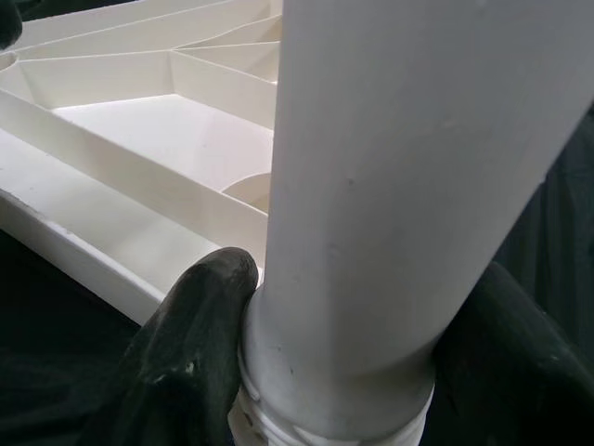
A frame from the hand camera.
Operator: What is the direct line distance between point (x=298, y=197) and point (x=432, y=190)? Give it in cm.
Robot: 1.8 cm
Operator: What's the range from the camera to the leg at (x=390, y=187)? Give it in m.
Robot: 0.049 m
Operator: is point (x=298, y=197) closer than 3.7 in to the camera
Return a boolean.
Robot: True
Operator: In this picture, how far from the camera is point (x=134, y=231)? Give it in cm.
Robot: 19.4 cm
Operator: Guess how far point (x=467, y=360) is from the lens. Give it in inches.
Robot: 2.4 in
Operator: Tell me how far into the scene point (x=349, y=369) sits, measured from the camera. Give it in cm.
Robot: 6.3 cm
